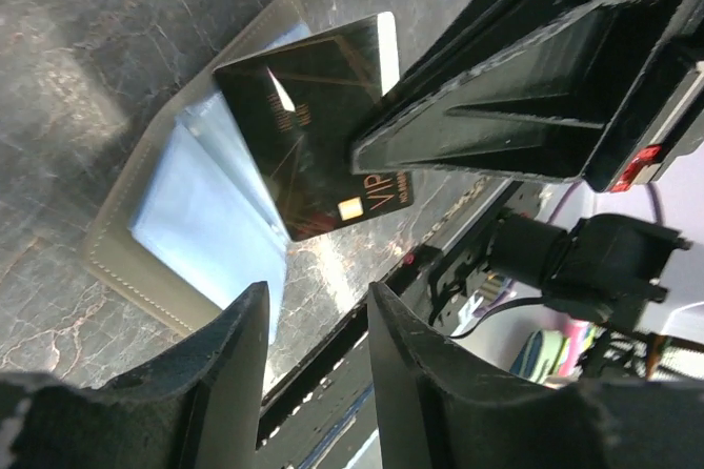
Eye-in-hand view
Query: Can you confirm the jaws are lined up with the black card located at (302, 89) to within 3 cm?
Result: no
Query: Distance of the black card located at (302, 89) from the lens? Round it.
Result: 13 cm
